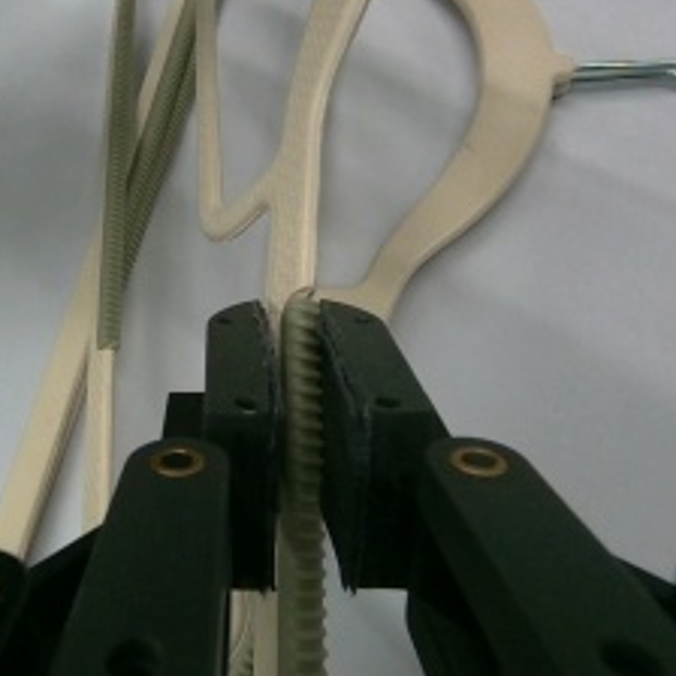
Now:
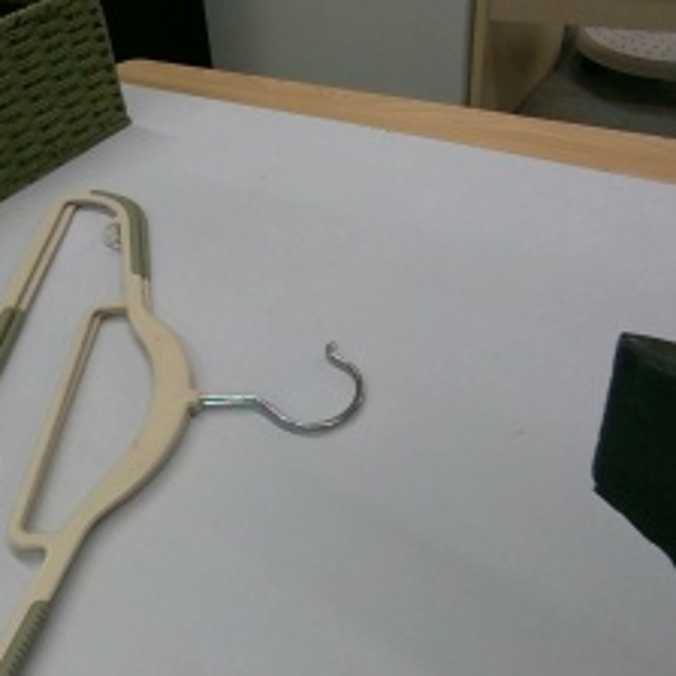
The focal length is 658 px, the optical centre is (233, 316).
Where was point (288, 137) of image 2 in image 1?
out of view
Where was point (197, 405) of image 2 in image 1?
[567, 80]
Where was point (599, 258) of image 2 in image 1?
out of view
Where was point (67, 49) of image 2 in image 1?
out of view
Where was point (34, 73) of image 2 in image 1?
out of view
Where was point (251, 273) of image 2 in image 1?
out of view
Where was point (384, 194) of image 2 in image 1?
out of view
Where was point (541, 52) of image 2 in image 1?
out of view
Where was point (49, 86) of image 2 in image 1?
out of view
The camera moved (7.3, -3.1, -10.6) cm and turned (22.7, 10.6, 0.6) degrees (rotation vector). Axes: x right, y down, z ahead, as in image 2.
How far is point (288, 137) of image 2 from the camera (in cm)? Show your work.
Match in image 1: out of view, so can't triangulate
Depth by eye ≈ 51.6 cm
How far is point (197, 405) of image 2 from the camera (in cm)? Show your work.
Match in image 1: (567, 80)
Lens distortion: small
Corrected for the turn = (567, 80) rotated by (-22.7, -10.6, -0.6) degrees = (410, 355)
Parallax in x = 410 − 197 = 213 px
Pixels from centre = 410 − 233 = 177 px
Depth = (focal length × move right − pixels from centre × move ahead) ÷ parallax = (658 × 7.3 − 177 × (-10.6)) ÷ 213 = (4803.4 − (-1876.2)) ÷ 213 = 6679.6 ÷ 213 = 31.4 cm
